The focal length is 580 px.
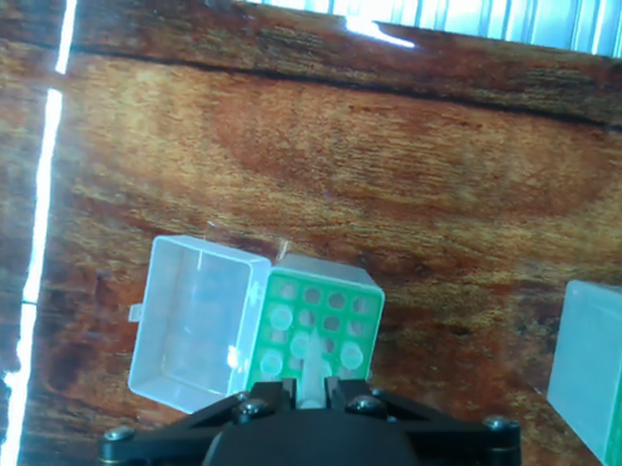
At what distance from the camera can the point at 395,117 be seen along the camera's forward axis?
0.535m

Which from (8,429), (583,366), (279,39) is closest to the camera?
(583,366)

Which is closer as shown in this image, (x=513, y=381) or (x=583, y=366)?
(x=583, y=366)

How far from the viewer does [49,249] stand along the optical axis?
0.552 m

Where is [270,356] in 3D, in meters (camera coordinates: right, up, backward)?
(-0.029, -0.087, -0.411)

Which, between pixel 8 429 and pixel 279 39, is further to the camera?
pixel 8 429

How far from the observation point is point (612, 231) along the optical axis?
0.539m

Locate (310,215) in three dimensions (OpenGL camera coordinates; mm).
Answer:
(-1, 16, -544)

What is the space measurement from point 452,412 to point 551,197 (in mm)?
222

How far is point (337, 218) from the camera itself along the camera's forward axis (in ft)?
1.784

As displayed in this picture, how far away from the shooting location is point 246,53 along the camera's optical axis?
0.534 m

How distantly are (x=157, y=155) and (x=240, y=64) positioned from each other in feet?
0.374

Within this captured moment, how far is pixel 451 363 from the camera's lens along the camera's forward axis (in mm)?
552

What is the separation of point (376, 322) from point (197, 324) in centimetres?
21.2

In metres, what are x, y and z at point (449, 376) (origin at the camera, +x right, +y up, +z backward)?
(0.131, -0.135, -0.554)

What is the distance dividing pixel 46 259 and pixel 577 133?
0.505 metres

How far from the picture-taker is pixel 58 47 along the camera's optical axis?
0.537 meters

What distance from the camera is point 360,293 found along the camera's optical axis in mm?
407

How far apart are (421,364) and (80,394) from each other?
324 mm

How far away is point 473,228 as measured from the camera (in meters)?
0.542

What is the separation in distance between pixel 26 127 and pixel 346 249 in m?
0.315

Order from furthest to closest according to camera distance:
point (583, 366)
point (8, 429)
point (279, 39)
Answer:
point (8, 429) → point (279, 39) → point (583, 366)
